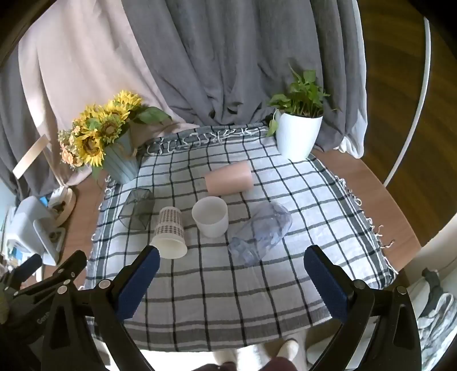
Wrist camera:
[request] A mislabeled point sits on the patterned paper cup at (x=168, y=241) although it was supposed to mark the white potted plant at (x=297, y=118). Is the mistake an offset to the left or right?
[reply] left
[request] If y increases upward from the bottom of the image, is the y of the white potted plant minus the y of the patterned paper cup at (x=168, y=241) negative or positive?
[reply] positive
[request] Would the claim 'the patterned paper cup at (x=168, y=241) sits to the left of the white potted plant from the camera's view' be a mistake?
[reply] no
